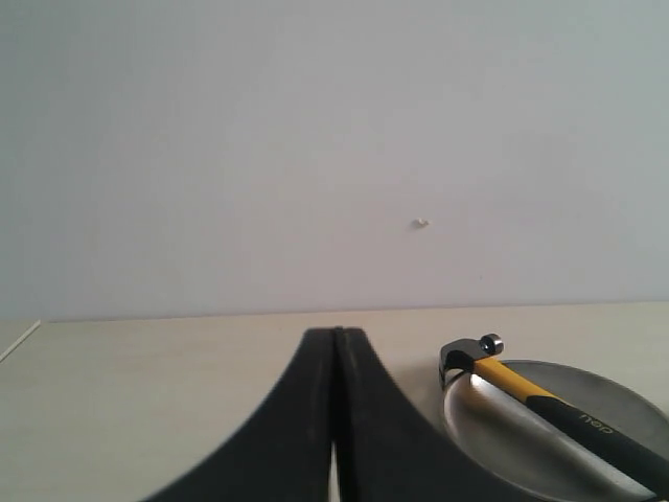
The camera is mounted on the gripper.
**Question:** Tell me how far into the scene the hammer seen at <554, 402> sits, measured from the camera.
**Answer:** 0.448 meters

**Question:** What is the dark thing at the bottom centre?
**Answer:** The robot's gripper

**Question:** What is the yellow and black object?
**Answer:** A hammer

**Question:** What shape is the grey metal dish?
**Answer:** Round

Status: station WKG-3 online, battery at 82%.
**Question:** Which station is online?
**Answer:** Station WKG-3 is online.

**Question:** What distance is the spot at pixel <356, 259> from the camera at?
**Answer:** 0.682 meters

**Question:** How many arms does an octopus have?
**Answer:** Eight

